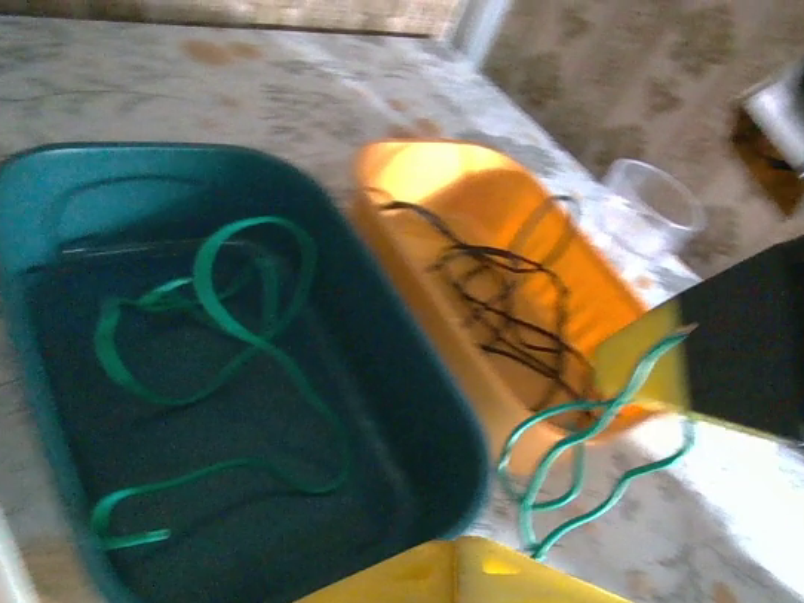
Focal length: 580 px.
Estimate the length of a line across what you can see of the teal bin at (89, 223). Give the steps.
True size ~ 16.4 cm
Edge pixels: (42, 435), (382, 276)
Apparent size = sqrt((382 - 42)**2 + (435 - 276)**2) = 375 px
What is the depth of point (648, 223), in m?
0.45
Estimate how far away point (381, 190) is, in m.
0.41
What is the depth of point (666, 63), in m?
0.61
